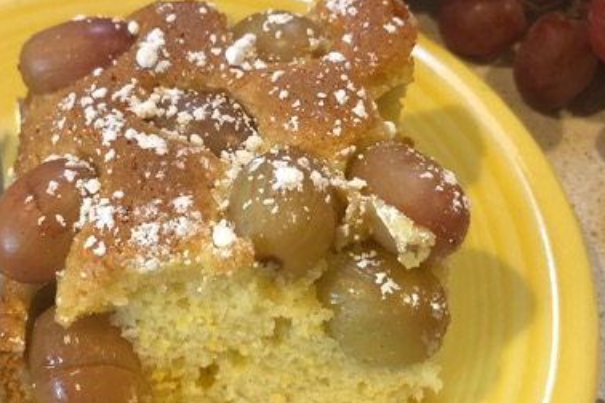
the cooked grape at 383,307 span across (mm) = 23
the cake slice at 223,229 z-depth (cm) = 23
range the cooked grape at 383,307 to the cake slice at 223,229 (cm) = 3
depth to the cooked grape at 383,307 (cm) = 24
